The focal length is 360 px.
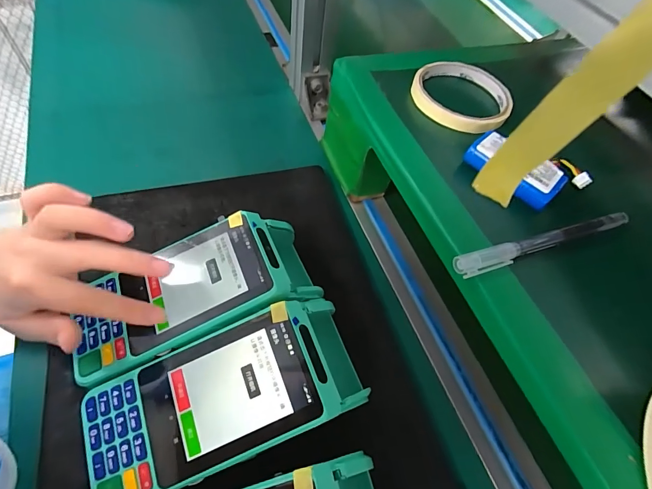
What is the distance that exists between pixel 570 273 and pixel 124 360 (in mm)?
302

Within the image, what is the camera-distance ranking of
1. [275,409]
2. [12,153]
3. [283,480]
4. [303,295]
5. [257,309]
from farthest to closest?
[12,153]
[303,295]
[257,309]
[275,409]
[283,480]

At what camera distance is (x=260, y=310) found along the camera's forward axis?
231mm

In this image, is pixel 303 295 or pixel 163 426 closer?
pixel 163 426

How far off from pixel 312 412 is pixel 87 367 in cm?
14.9

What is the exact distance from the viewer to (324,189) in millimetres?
371

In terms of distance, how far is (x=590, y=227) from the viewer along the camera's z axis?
0.248 metres

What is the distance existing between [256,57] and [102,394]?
44.9 centimetres

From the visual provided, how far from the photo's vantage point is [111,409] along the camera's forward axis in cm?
21.8

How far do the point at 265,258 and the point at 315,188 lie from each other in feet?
0.459

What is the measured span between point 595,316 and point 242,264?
251 mm

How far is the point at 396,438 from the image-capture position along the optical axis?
0.264 m

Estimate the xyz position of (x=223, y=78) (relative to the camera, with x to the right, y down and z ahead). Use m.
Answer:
(-0.134, -0.218, 0.469)

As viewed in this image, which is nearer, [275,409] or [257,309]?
[275,409]

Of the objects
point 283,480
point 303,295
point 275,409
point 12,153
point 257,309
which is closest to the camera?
point 283,480

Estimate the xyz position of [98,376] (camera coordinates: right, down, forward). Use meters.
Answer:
(-0.144, 0.084, 0.227)

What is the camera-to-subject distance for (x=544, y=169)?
25.5cm

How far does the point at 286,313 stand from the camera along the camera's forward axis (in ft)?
0.745

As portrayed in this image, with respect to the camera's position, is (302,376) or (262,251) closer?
(302,376)

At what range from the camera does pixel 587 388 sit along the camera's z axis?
192mm

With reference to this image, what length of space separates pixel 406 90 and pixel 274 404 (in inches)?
11.32

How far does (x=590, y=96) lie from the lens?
67mm

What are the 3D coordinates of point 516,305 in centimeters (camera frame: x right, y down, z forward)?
(11.4, 3.7, 21.4)
